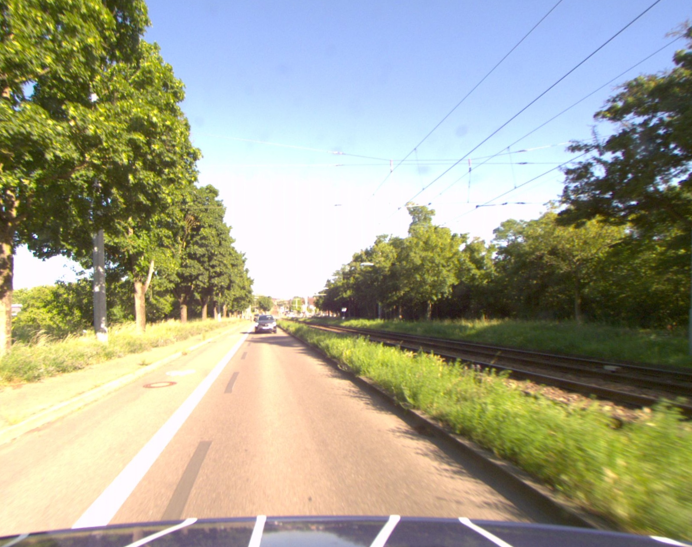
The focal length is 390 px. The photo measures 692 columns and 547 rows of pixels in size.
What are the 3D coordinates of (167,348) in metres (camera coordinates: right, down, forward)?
(-8.73, 3.60, 17.64)

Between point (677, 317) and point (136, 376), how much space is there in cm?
3456

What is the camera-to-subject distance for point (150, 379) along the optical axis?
10006 mm

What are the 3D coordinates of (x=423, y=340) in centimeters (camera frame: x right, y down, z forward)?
(410, 382, 2337)

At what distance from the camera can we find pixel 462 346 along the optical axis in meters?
19.3

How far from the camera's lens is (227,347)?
19.0 m

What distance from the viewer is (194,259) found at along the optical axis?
100ft

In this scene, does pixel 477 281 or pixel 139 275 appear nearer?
pixel 139 275

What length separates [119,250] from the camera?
19.4 meters

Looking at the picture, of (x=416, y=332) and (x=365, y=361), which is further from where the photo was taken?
(x=416, y=332)

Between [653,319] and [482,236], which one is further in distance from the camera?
[482,236]

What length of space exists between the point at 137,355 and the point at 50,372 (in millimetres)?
5449

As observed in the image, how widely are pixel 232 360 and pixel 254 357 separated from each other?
1.16m

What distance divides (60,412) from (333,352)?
8.32 meters

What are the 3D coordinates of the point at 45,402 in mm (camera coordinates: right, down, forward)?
(-5750, 2420, 6337)

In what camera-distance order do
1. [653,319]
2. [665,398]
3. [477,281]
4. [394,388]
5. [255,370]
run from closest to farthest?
[394,388] → [665,398] → [255,370] → [653,319] → [477,281]

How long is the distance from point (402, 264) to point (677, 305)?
23416mm

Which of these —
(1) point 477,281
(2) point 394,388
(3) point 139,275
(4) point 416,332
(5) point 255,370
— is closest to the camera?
(2) point 394,388

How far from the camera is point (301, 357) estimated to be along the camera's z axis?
14432 millimetres

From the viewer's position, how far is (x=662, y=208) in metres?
20.5

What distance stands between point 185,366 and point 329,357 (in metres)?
4.92

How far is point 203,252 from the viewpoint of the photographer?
2904 cm

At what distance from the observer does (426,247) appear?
1776 inches
